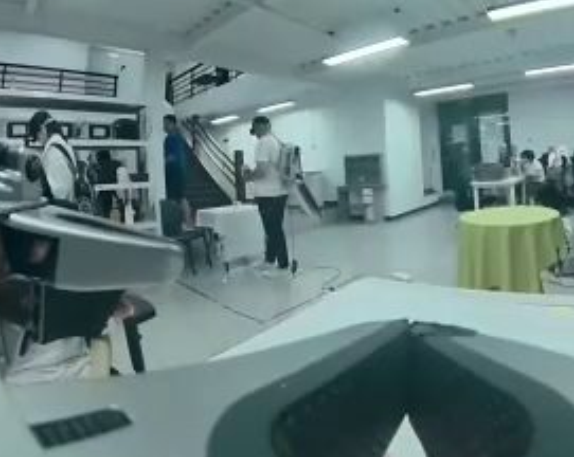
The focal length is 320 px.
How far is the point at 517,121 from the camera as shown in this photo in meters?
4.016

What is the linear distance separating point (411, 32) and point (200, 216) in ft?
12.126

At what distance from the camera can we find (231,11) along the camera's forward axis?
314.0 centimetres

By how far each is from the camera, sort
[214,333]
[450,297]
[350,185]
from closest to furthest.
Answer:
[450,297] < [214,333] < [350,185]

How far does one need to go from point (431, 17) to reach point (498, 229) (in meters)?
3.195

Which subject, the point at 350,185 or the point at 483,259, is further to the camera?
the point at 350,185

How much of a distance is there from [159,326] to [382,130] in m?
3.990

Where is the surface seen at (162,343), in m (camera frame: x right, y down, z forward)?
(-0.876, 0.793, 2.307)

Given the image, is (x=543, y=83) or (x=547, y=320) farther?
(x=543, y=83)

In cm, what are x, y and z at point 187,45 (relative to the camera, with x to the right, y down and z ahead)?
(-145.0, -229.6, 394.2)

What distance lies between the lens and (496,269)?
141.9 cm

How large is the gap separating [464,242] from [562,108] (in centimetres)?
418.3

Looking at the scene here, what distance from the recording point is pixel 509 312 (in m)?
0.472

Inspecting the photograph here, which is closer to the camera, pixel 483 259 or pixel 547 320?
pixel 547 320

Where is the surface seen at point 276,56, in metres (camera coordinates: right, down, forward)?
(-0.301, -2.661, 4.698)

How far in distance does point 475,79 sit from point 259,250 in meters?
4.114

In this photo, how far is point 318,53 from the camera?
14.964ft

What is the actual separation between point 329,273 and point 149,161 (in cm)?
249.3

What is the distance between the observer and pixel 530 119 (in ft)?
12.717

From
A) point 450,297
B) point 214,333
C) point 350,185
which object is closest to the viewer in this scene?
point 450,297

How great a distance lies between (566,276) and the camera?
2034mm

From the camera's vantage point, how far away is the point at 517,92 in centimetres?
389.6

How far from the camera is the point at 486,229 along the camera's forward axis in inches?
56.84
